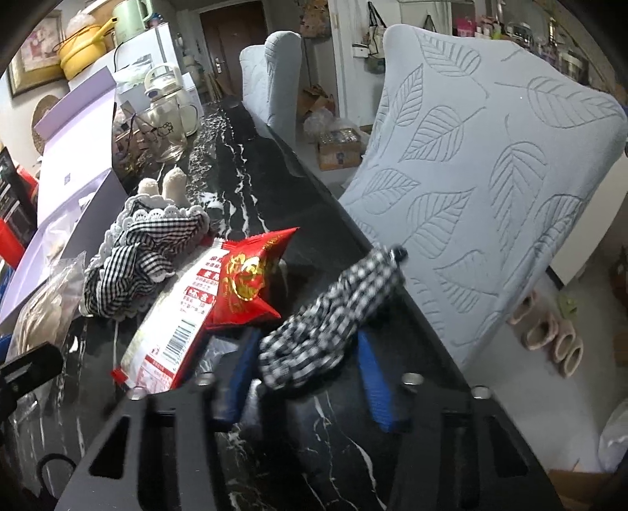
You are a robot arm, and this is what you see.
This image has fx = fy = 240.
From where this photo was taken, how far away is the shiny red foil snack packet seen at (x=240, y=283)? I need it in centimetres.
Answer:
12.1 centimetres
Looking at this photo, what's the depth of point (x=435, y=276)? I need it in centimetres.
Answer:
33.6 centimetres
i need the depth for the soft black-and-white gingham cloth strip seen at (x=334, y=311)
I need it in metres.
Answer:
0.120 metres
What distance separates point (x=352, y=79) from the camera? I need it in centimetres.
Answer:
145.2 centimetres
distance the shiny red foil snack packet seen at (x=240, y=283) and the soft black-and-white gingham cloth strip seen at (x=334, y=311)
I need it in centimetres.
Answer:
5.0 centimetres
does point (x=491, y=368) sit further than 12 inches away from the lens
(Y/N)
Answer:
Y
